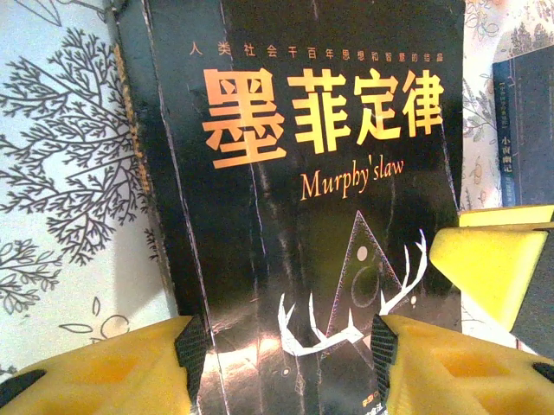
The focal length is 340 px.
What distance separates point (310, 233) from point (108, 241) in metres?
0.062

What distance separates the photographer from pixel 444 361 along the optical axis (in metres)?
0.070

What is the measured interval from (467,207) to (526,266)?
123 millimetres

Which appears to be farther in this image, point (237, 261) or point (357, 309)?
point (357, 309)

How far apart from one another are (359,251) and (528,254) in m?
0.055

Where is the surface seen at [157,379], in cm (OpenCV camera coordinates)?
(-2.4, 3.4, 6.6)

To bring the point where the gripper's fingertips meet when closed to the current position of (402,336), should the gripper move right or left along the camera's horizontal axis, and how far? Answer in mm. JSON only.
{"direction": "right", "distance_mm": 26}

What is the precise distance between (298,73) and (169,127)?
0.046 meters

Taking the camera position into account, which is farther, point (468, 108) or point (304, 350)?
point (468, 108)

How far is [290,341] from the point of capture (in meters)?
0.114

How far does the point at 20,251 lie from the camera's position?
7.9 cm

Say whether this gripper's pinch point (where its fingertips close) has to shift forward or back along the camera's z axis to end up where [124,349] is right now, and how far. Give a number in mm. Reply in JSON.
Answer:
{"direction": "back", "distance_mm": 22}

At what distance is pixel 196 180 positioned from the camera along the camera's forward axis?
9.0 centimetres

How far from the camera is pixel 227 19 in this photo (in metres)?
0.091

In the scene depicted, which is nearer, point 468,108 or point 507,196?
point 468,108

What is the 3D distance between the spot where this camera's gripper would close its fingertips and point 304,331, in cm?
2.7

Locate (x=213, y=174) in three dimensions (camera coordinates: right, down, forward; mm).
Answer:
(-18, -9, 92)

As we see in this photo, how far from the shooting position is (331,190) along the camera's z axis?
0.119 metres

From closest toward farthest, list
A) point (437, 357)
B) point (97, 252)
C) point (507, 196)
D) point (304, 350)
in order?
point (437, 357)
point (97, 252)
point (304, 350)
point (507, 196)

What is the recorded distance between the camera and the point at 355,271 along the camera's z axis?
0.428 feet

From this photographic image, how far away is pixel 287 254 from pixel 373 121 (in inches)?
2.43

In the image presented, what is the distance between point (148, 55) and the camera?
8.2cm

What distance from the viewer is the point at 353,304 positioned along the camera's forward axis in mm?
132

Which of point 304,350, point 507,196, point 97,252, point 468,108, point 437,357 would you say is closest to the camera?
point 437,357

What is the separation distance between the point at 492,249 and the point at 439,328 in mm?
55

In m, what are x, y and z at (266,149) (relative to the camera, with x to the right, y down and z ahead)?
(-0.004, -0.018, 0.102)

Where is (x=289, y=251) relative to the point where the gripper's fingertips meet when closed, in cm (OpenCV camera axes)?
(0.1, -2.0, 1.7)
